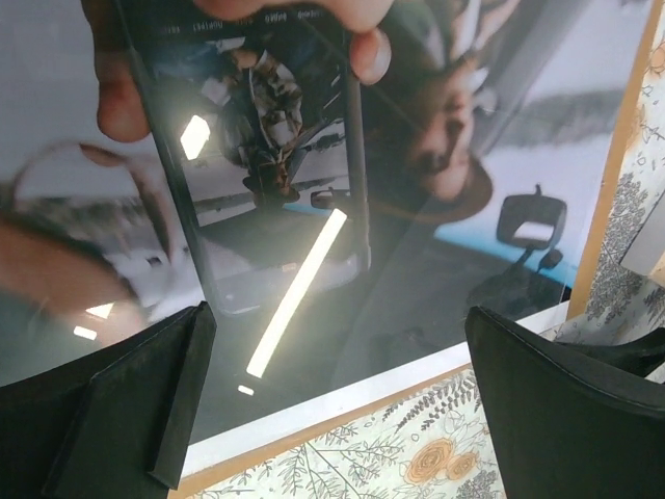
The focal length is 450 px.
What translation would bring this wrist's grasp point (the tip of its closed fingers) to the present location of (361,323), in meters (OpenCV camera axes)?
(0.011, 0.014, 0.057)

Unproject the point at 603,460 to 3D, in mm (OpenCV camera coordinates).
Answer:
(43, 34, 69)

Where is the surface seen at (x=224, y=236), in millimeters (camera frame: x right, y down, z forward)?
(-38, -5, 158)

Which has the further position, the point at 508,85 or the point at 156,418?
the point at 508,85

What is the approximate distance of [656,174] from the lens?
10.92 inches

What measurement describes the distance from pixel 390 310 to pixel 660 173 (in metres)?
0.211

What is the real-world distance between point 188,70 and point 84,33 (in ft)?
0.088

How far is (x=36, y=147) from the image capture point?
123 millimetres

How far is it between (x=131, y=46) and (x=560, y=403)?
5.35 inches

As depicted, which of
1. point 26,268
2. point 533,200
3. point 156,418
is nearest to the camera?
point 156,418

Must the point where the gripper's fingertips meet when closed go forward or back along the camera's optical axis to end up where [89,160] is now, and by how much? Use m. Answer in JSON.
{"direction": "back", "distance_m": 0.019}

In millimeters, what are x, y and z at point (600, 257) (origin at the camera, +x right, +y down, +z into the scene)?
(177, 5, 288)

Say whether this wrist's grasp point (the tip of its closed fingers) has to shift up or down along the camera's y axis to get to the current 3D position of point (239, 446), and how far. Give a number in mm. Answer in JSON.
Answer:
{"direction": "down", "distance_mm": 70}

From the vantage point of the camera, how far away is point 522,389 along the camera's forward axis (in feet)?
0.331

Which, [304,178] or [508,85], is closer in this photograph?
[304,178]

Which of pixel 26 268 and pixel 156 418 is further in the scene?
pixel 26 268

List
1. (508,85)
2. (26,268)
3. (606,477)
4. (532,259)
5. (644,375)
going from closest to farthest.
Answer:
(606,477)
(26,268)
(508,85)
(532,259)
(644,375)

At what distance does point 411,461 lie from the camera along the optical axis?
28.8cm

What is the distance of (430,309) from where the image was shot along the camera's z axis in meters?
0.224

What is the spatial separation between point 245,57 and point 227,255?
66 mm

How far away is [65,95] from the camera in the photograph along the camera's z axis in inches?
4.77

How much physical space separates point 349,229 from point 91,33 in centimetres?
10.6

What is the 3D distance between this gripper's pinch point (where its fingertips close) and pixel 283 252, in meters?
0.036

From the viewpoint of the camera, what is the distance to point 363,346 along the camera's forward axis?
213 millimetres

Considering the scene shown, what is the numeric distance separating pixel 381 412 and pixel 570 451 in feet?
0.593

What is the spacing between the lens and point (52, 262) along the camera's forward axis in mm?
137

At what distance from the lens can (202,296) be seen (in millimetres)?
164
